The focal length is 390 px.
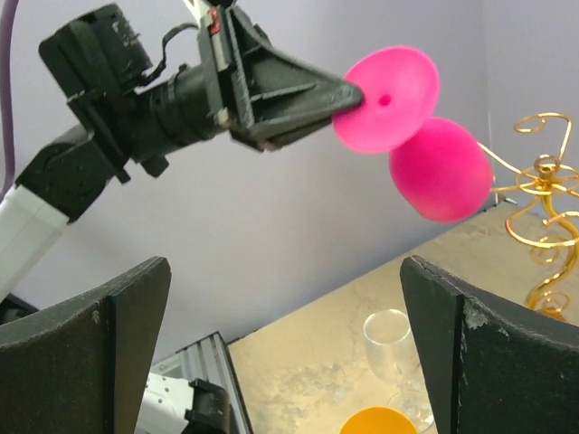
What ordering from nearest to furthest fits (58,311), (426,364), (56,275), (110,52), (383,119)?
(58,311) → (426,364) → (383,119) → (110,52) → (56,275)

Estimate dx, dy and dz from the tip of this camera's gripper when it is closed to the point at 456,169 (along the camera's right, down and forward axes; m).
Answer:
(0.129, -0.054, 0.150)

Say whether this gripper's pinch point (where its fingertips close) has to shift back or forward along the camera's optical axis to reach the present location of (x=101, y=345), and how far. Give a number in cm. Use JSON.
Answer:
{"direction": "back", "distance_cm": 5.5}

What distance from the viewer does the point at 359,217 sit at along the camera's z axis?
84.8cm

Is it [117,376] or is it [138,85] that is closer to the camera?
[117,376]

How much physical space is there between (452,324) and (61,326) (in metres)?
0.094

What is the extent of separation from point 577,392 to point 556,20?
78.7cm

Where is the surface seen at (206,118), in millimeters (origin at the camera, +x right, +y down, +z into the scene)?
(-65, -77, 310)

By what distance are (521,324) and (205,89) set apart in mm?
255

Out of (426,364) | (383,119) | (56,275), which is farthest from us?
(56,275)

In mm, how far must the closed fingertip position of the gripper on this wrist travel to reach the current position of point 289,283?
712

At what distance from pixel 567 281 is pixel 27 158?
91.2 cm

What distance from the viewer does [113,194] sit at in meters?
0.671

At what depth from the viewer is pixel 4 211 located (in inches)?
12.98

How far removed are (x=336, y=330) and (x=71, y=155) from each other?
570 millimetres

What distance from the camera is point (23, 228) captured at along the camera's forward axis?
33.8 centimetres

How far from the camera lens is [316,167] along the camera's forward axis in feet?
2.541

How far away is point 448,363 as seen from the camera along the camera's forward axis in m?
0.107

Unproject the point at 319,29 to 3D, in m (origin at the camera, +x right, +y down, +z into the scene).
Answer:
(0.053, -0.328, 0.690)

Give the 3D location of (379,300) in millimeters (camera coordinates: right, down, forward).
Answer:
(178, 166, 776)

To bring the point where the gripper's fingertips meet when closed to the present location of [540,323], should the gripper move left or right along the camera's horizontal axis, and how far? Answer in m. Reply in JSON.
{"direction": "right", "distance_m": 0.055}

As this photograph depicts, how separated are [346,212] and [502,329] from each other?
758mm

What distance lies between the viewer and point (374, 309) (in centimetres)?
75.8

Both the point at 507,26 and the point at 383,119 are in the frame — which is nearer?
the point at 383,119

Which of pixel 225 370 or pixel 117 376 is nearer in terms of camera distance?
pixel 117 376

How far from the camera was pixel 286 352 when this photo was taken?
0.739 meters

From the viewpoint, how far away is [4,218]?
0.332 metres
